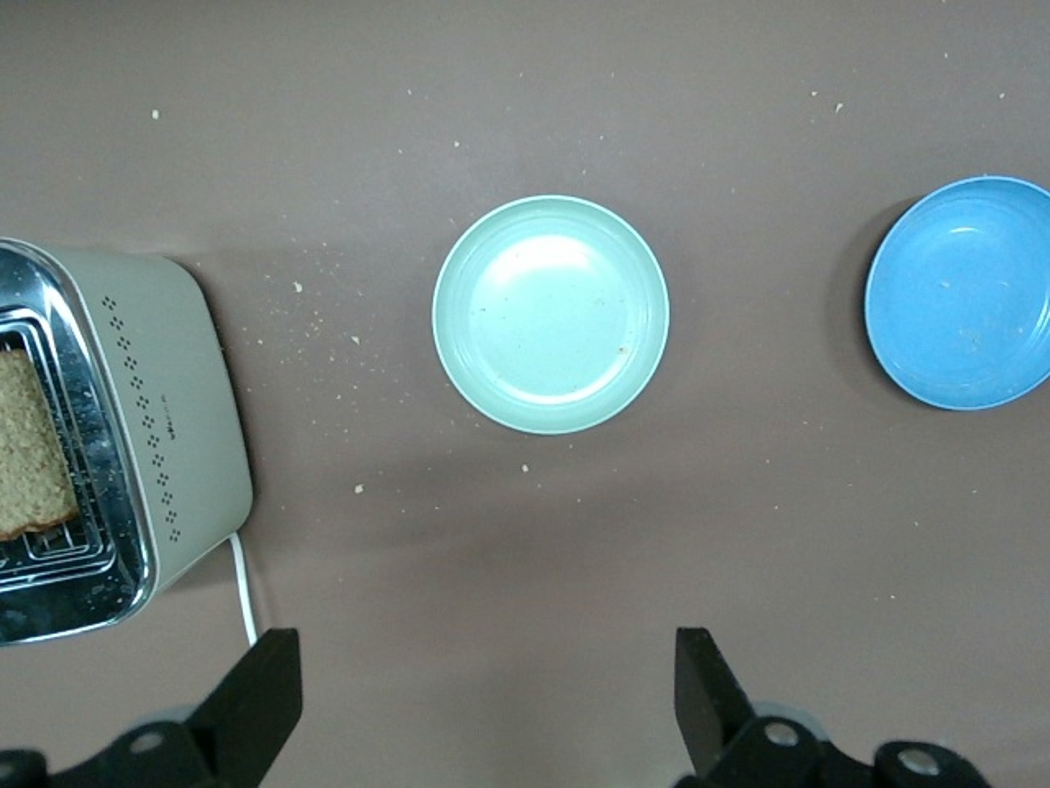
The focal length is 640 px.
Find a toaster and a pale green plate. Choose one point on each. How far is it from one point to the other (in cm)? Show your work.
Toaster: pixel (166, 412), depth ~ 43.4 cm
Pale green plate: pixel (553, 314), depth ~ 55.0 cm
Offset across the image ~ 28.3 cm
Depth offset = 55.0 - 43.4 = 11.6 cm
Distance = sqrt(offset across the image**2 + depth offset**2) = sqrt(28.3**2 + 11.6**2) = 30.6 cm
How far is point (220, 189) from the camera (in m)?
0.53
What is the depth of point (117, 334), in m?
0.40
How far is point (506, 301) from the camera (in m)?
0.55
